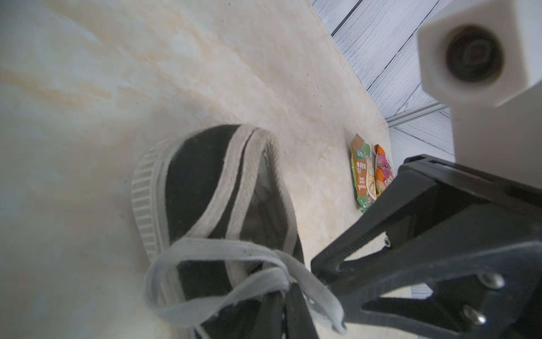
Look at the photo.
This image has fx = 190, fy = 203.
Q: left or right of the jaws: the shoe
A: left
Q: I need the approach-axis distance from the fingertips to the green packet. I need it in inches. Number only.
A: 11.9
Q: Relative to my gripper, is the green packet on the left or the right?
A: right
